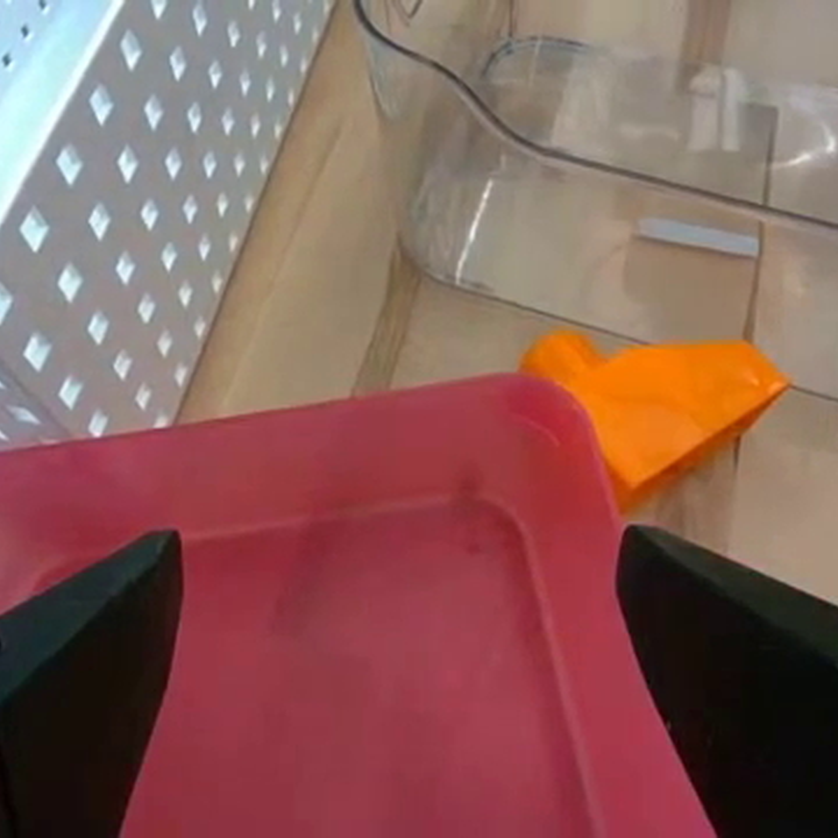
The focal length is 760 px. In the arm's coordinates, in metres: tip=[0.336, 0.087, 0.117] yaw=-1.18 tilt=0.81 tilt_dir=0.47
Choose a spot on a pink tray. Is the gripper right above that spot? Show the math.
Pink tray: at (406, 699)
Where the gripper would land: (410, 684)
Offset right in the picture ≈ -0.001 m
Offset up in the picture ≈ -0.005 m
Picture right, in the arm's axes = (cos(yaw), sin(yaw)) = (cos(-1.18), sin(-1.18)) = (0.381, -0.925)
Picture up, in the arm's axes = (-sin(yaw), cos(yaw)) = (0.925, 0.381)
Move = offset right × picture right + offset up × picture up = -0.001 × (0.381, -0.925) + (-0.005) × (0.925, 0.381) = (-0.005, -0.001) m
Goal = tip + move = (0.336, 0.087) + (-0.005, -0.001) = (0.331, 0.086) m
Distance to move = √((-0.005)² + (-0.001)²) = 0.005 m
Lined up (within 0.02 m)? 0.005 < 0.02, so yes
